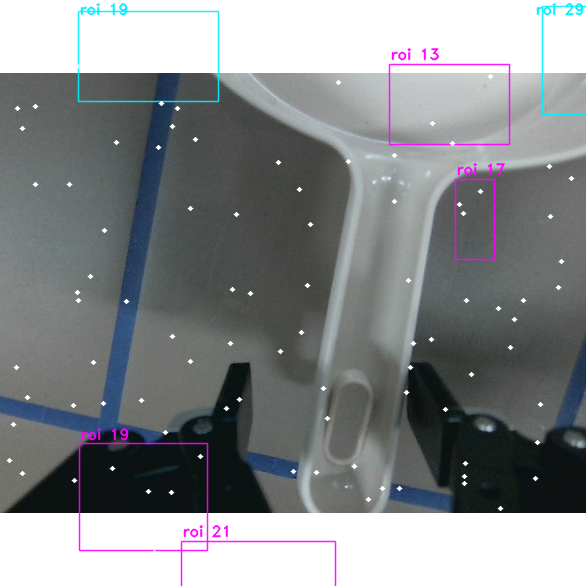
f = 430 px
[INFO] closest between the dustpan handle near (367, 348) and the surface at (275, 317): the dustpan handle near (367, 348)
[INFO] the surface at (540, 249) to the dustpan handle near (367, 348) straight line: 11.5 cm
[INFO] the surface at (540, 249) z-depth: 21.5 cm
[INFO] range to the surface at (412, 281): 16.2 cm
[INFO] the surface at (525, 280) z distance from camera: 21.4 cm
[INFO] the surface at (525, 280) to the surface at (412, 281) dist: 8.8 cm
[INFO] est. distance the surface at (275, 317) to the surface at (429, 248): 8.4 cm
